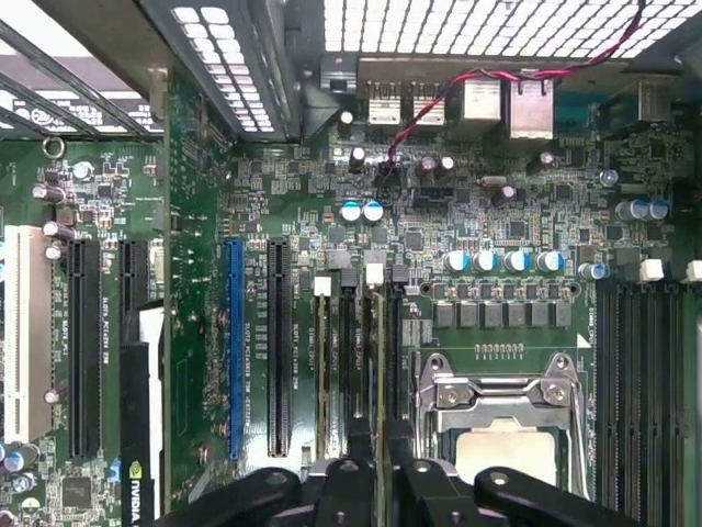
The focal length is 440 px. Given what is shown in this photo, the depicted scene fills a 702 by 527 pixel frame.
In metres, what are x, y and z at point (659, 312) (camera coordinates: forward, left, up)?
(0.190, -0.137, -0.019)

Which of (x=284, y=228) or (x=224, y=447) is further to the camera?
(x=284, y=228)

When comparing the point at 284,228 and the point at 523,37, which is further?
the point at 284,228

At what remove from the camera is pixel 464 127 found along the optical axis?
0.569 feet

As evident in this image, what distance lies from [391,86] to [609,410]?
0.17m

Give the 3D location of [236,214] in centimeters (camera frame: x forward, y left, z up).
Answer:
(18.7, 4.8, 2.4)

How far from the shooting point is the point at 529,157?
0.19 meters

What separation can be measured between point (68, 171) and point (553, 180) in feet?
0.69

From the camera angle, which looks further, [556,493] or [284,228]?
[284,228]

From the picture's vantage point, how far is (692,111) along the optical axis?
19.4 centimetres

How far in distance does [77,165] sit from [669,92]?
0.797 feet

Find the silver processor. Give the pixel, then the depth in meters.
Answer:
(498, 455), 0.183 meters

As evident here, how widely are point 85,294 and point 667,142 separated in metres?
0.26

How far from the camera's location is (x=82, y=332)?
0.18m

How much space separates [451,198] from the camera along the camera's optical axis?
0.18 m

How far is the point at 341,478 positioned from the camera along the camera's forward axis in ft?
0.36

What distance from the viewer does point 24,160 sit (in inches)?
7.20

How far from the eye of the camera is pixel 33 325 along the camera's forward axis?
0.17 m
